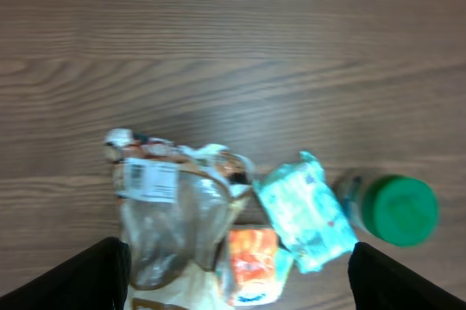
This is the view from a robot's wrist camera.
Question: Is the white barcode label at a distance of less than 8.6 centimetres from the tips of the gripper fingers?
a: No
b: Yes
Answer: a

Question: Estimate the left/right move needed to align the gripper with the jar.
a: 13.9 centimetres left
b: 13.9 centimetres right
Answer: b

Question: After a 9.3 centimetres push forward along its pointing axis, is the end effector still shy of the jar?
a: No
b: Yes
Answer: b

